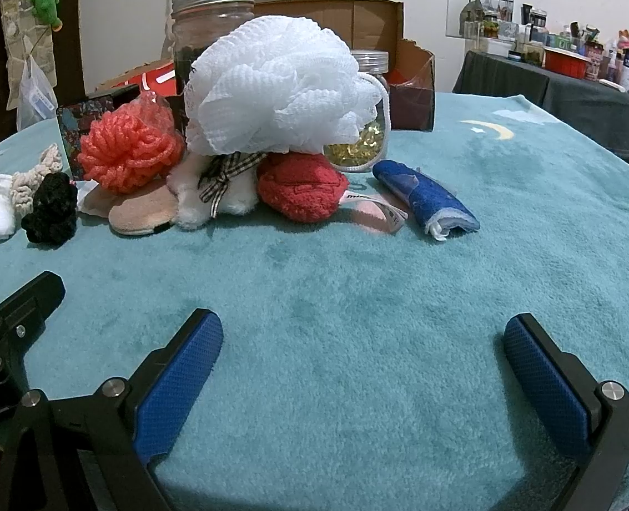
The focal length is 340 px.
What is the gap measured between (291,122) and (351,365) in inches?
3.78

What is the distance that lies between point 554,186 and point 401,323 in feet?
0.552

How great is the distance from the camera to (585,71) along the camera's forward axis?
738 mm

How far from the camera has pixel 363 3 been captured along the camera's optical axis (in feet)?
1.344

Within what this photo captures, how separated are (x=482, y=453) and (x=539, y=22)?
1321 millimetres

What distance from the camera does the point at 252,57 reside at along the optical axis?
0.403 ft

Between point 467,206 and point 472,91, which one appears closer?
point 467,206

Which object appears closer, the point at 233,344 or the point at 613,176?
the point at 233,344

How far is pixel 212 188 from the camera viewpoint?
164mm

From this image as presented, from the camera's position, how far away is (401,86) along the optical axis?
256mm

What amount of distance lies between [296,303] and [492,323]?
2.82 inches

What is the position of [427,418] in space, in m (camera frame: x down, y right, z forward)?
(0.047, 0.030, 0.085)

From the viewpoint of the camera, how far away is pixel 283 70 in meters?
0.122

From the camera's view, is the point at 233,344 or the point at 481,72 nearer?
the point at 233,344

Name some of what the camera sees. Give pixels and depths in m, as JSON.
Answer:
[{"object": "cluttered dark table", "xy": [613, 102], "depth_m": 0.562}, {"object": "blue folded cloth", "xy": [425, 200], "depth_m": 0.153}]

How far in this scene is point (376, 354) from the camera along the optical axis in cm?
10.5

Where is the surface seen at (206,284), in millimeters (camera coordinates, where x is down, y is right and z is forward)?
(12, -45, 136)

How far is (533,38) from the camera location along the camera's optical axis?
845 mm
